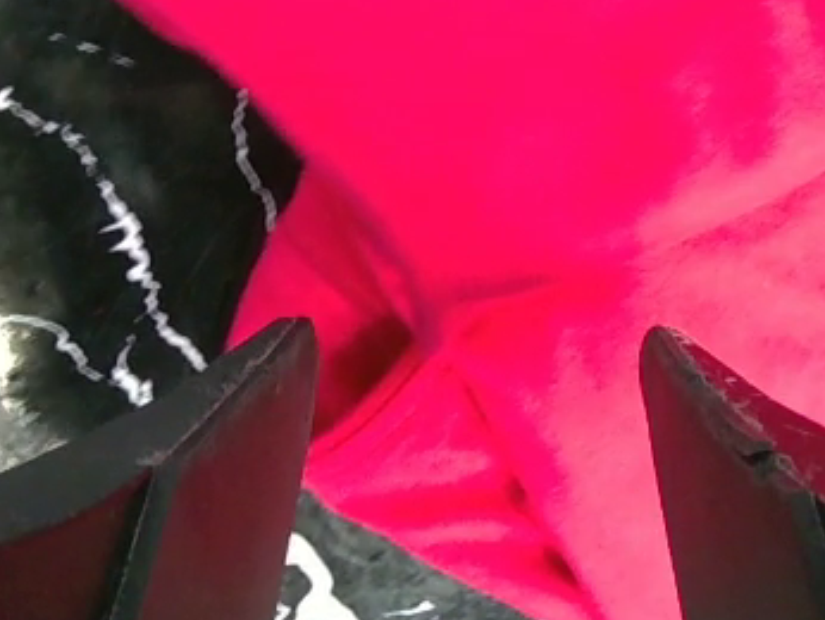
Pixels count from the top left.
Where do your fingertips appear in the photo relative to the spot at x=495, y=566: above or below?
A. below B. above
B
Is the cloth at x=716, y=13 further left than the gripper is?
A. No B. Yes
A
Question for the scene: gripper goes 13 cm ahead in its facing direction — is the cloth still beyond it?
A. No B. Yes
A
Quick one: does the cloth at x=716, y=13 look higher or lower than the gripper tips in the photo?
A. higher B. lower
A
